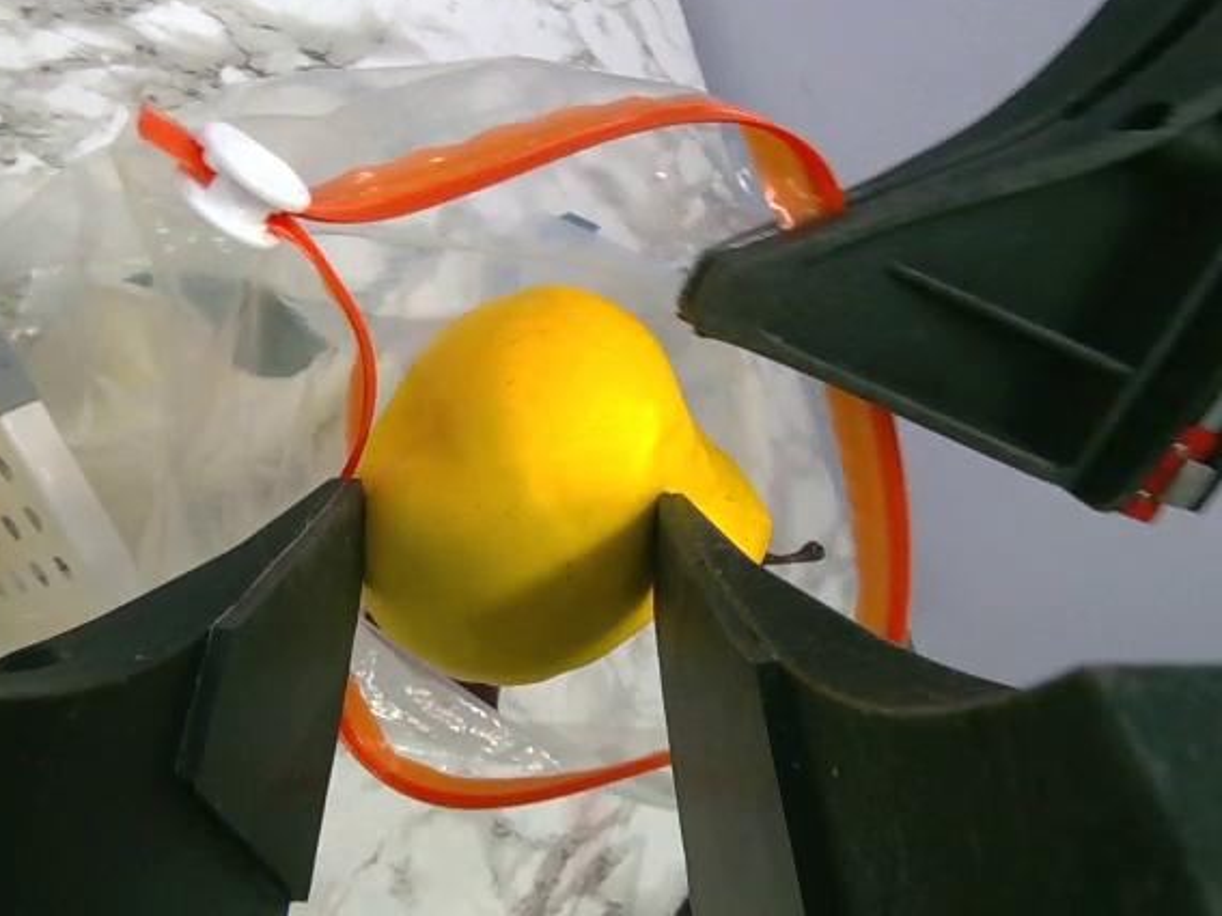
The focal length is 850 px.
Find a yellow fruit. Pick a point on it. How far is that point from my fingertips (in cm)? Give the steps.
Where the fingertips would meet: pixel (502, 515), depth ~ 14.9 cm
Yellow fruit: pixel (529, 442), depth ~ 13.2 cm
Ahead = object depth - fingertip depth = 13.2 - 14.9 = -1.7 cm
Right of the fingertips ~ 0.5 cm
Down from the fingertips ~ -1.3 cm
Total distance = sqrt(ahead**2 + right**2 + down**2) = sqrt((-1.7)**2 + 0.5**2 + (-1.3)**2) = 2.2 cm
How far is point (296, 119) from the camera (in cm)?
39.3
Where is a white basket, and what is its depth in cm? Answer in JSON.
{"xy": [42, 561], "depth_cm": 22.3}
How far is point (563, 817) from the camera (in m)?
0.435
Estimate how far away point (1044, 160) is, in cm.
14.3
